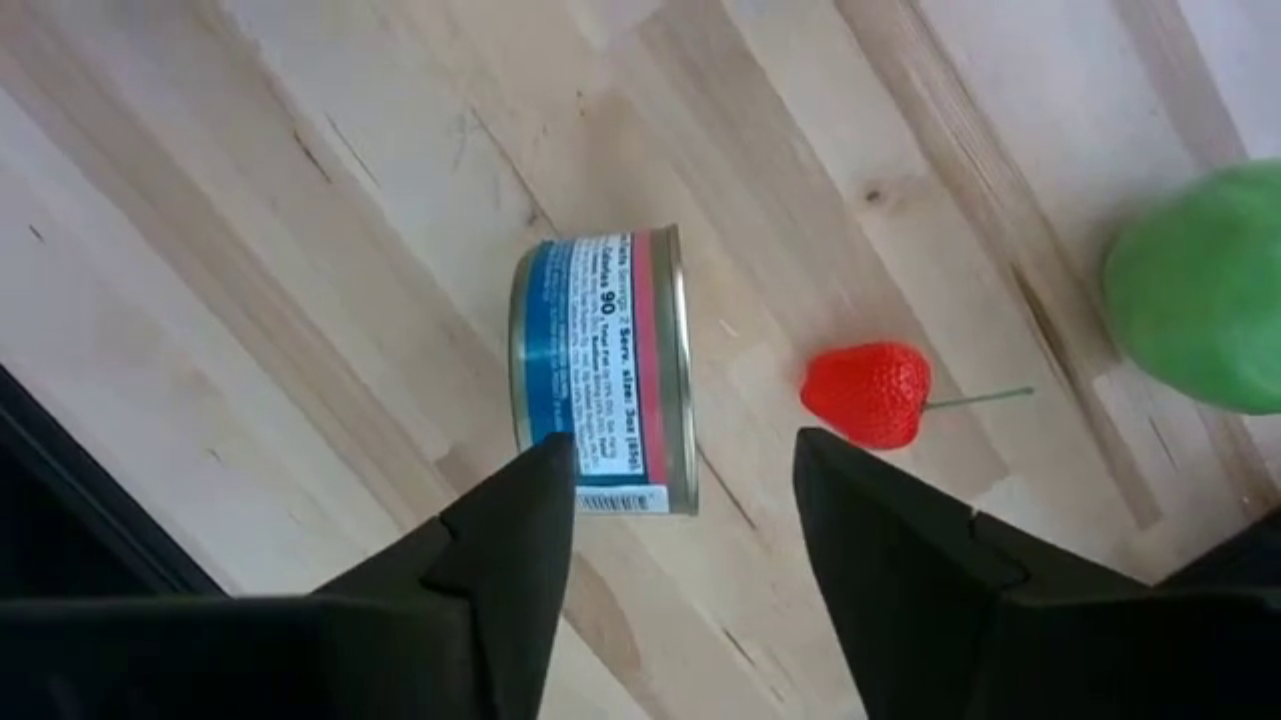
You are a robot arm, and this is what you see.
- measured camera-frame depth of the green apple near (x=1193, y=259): 193 mm
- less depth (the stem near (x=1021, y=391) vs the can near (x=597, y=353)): the can
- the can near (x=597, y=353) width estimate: 44 mm
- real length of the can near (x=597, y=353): 73 mm
